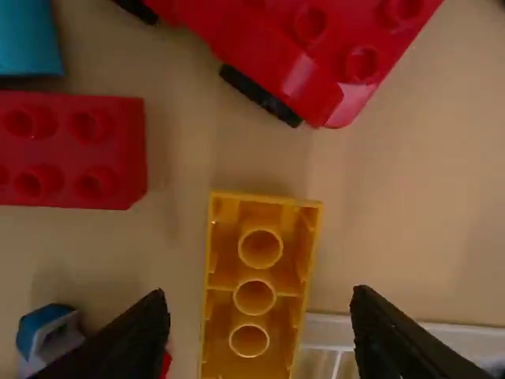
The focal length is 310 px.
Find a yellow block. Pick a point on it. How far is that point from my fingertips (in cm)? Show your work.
Where the fingertips would meet: pixel (260, 304), depth: about 9.5 cm
Yellow block: pixel (254, 296), depth: about 9.9 cm
Forward = object depth - fingertip depth = 9.9 - 9.5 = 0.4 cm
Right of the fingertips: about -0.2 cm
Down from the fingertips: about -0.1 cm
Distance = sqrt(forward^2 + right^2 + down^2) = sqrt(0.4^2 + (-0.2)^2 + (-0.1)^2) = 0.5 cm
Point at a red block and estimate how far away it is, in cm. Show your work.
Pixel: (75, 151)
Edges: (71, 208), (75, 95)
Size in the image = sqrt((75 - 71)^2 + (208 - 95)^2) = 113 px
Actual size: about 3.3 cm
Depth = focal length * actual size / size in the image = 310 * 3.3 / 113 = 9.1 cm
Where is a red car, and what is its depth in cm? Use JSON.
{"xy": [316, 59], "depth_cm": 7.7}
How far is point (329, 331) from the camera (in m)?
0.115
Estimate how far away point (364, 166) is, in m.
0.109
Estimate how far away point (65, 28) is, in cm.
9.7
